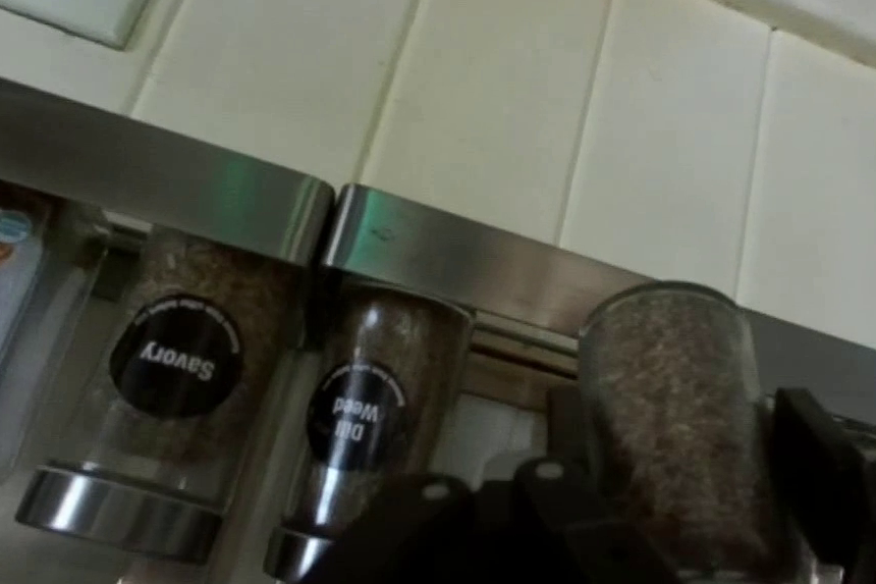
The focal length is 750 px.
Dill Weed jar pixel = (370,411)
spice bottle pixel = (669,422)
